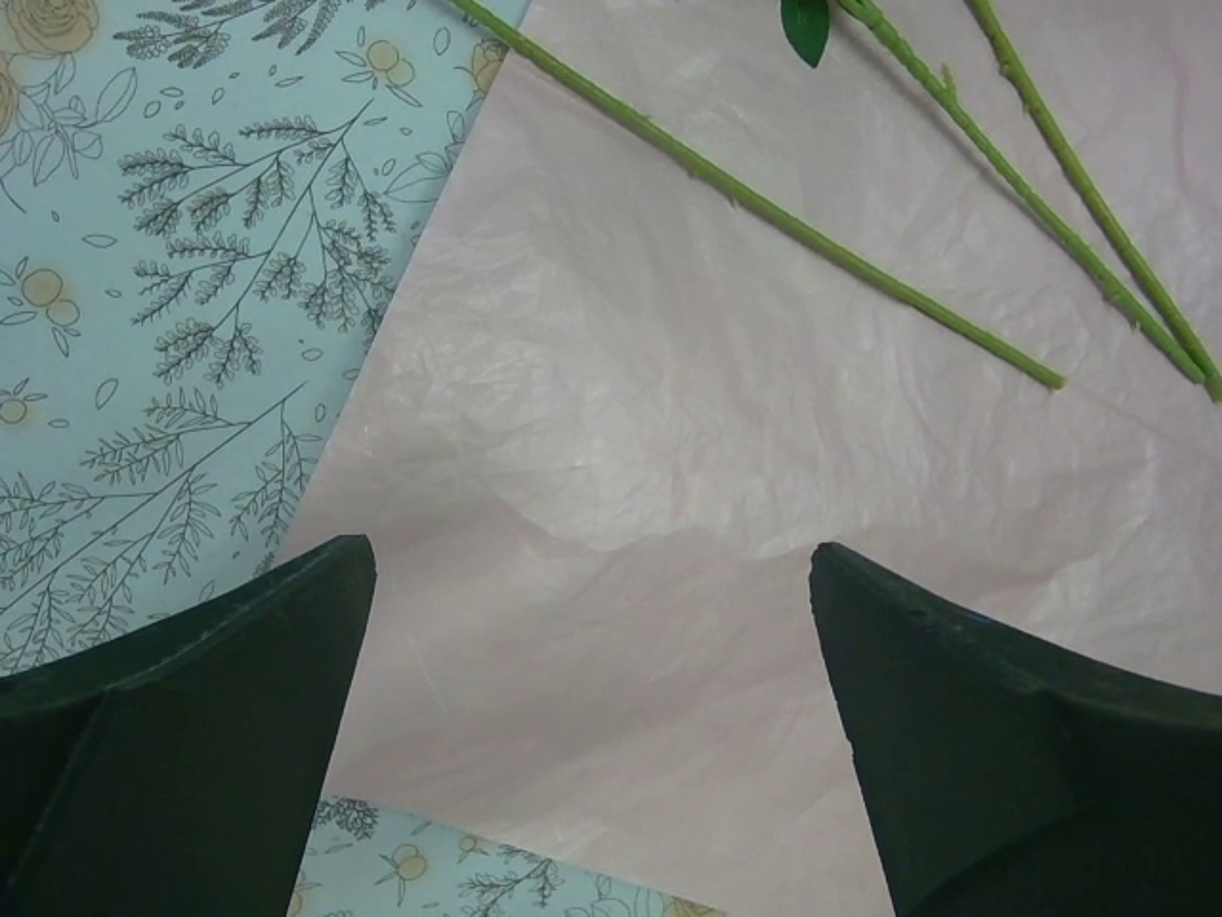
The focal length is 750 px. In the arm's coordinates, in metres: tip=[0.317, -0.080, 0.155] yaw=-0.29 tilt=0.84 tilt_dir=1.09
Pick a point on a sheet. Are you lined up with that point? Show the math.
Sheet: at (621, 405)
Going straight down, the gripper lands at: (520, 494)
Offset right in the image ≈ 0.039 m
Offset up in the image ≈ 0.033 m
Image right, in the arm's axes = (cos(yaw), sin(yaw)) = (cos(-0.29), sin(-0.29)) = (0.958, -0.286)
Image up, in the arm's axes = (-sin(yaw), cos(yaw)) = (0.286, 0.958)
Move = offset right × image right + offset up × image up = 0.039 × (0.958, -0.286) + 0.033 × (0.286, 0.958) = (0.047, 0.020) m
Target = tip + move = (0.317, -0.080) + (0.047, 0.020) = (0.364, -0.060) m
Distance to move = √(0.047² + 0.020²) = 0.051 m
Lined up (within 0.02 m)? 0.051 ≥ 0.02, so no
